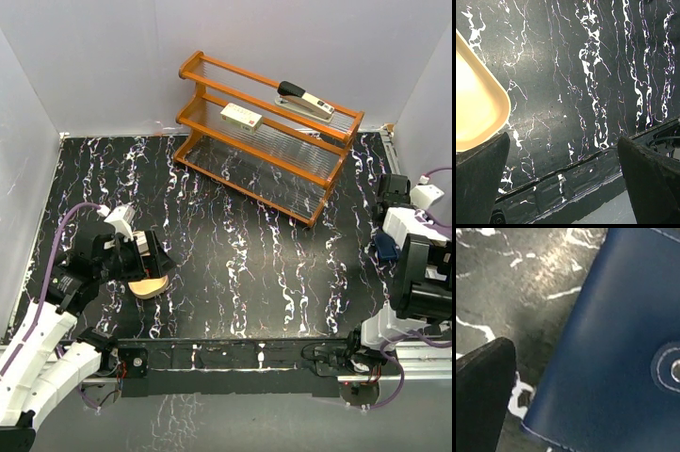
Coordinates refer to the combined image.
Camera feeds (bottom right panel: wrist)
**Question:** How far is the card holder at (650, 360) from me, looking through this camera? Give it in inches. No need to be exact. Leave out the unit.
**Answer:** 7

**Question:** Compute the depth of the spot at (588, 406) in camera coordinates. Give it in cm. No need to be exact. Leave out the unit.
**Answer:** 19

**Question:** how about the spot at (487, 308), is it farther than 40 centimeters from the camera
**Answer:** no

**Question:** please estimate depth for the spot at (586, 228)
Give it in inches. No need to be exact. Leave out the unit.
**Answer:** 8

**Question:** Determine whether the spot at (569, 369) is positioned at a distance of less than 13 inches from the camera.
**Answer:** yes

